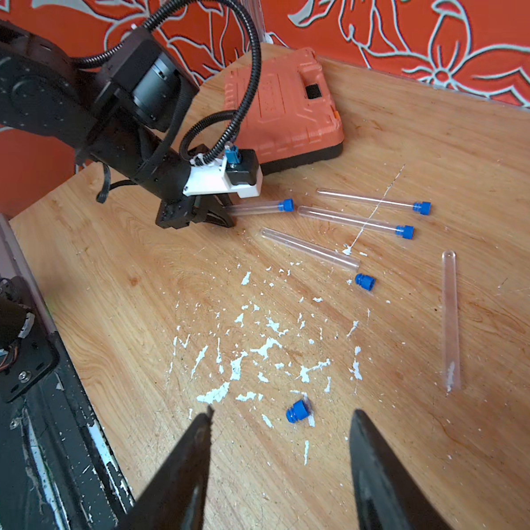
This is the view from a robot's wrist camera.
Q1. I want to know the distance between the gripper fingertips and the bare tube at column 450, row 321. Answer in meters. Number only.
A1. 0.289

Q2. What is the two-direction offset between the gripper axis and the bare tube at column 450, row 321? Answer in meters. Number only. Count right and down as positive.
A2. 0.180, 0.112

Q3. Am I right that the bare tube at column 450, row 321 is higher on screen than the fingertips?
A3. yes

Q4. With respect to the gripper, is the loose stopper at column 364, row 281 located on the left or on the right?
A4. right

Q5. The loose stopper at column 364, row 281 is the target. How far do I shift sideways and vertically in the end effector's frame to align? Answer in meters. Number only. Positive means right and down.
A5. 0.096, 0.093

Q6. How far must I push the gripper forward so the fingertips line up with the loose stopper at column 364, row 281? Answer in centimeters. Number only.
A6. 24.4

